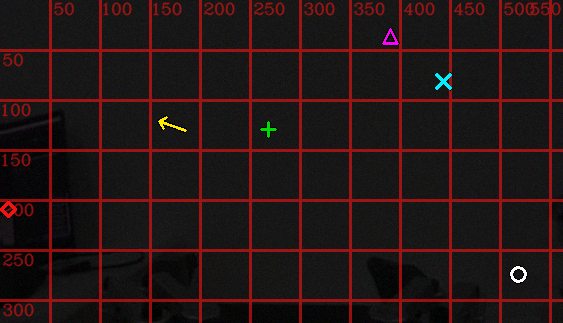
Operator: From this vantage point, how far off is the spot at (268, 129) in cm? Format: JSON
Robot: {"estimate_cm": 73.1}
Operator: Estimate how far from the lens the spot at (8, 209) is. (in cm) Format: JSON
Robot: {"estimate_cm": 79.1}
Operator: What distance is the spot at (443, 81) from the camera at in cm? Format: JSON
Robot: {"estimate_cm": 67.0}
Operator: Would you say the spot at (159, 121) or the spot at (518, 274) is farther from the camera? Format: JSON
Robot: {"estimate": "spot at (159, 121)"}
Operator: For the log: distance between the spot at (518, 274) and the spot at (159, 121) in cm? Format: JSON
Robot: {"estimate_cm": 62.7}
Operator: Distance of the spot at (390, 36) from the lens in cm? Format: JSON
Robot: {"estimate_cm": 68.5}
